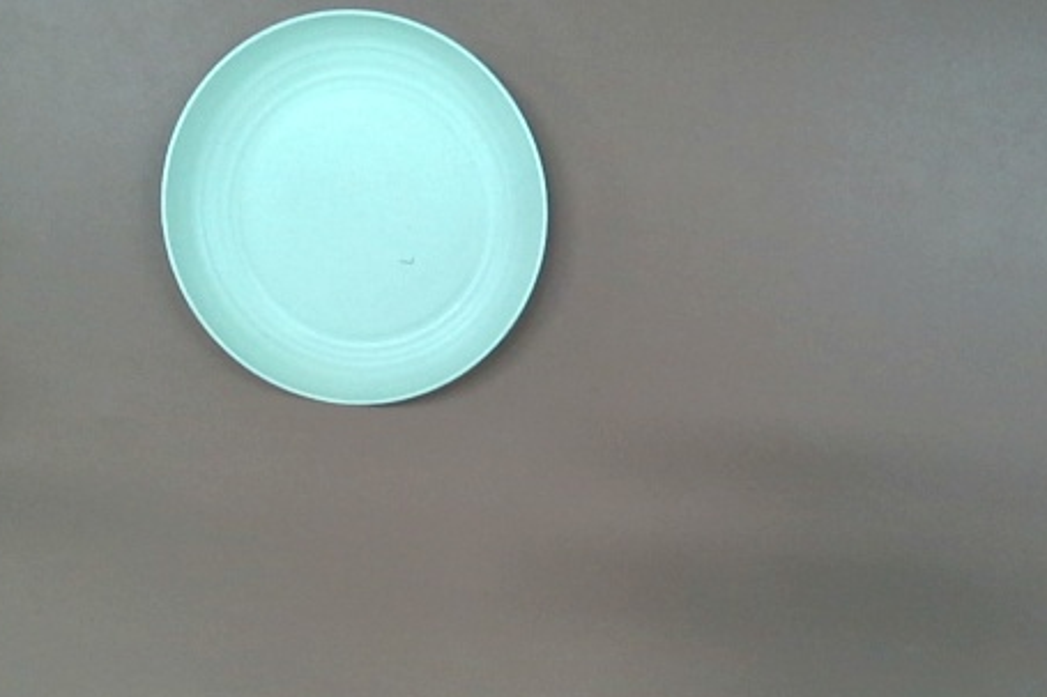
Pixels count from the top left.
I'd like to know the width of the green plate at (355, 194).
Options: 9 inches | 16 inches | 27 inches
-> 9 inches
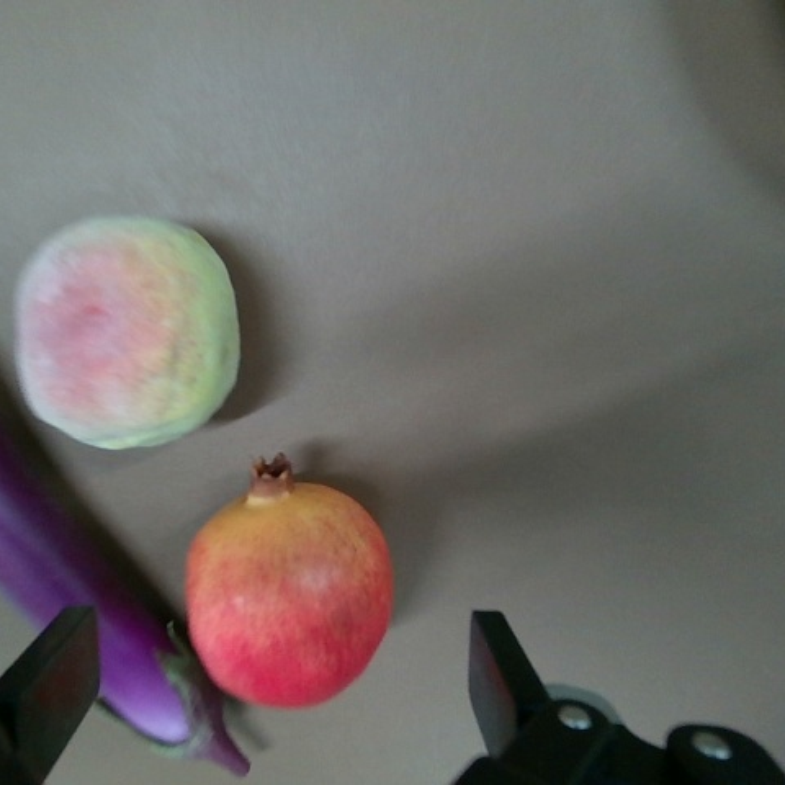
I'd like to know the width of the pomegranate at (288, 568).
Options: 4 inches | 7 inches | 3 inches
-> 3 inches
